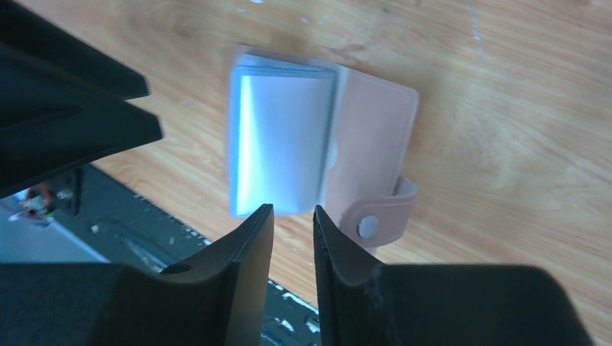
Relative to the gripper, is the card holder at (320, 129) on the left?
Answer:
no
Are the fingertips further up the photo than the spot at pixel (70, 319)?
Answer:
Yes.
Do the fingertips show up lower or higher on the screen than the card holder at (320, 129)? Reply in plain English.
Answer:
The fingertips are lower in the picture.
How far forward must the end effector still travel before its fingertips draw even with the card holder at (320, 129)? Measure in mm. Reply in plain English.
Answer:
To be level with the card holder at (320, 129), the gripper must still advance 74 mm.
